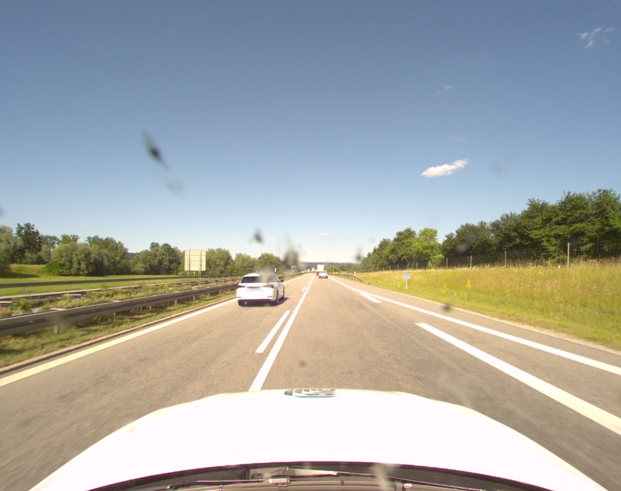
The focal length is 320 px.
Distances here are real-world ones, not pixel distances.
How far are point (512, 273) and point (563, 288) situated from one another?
6.39 m

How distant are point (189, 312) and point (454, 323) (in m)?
9.09

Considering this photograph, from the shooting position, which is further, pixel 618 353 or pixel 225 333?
pixel 225 333

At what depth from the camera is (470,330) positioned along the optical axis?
7.77 metres

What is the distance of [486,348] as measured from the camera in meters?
5.91

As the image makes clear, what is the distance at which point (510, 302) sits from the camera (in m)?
14.7

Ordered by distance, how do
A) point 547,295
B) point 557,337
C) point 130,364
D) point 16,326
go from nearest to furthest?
point 130,364 < point 16,326 < point 557,337 < point 547,295

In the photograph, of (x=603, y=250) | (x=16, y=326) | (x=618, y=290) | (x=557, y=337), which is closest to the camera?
(x=16, y=326)

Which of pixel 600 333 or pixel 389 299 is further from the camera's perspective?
pixel 389 299

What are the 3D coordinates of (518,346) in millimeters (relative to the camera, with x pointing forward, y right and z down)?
(6061, 4010, 1934)

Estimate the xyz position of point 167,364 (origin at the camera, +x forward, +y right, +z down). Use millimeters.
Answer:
(5178, -2434, 1991)

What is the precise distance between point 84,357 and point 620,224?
4914cm

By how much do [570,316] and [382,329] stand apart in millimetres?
7651

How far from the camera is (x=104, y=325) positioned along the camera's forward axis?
819 cm

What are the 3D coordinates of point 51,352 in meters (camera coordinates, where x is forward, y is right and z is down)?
(5.80, -4.94, 2.00)

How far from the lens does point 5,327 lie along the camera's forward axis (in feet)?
17.8

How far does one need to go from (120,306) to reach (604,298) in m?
15.7

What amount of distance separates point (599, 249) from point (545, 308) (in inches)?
1546

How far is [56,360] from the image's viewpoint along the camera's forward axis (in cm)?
543

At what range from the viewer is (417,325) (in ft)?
27.6

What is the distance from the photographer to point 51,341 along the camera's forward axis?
20.4ft

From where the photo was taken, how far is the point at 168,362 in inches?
208
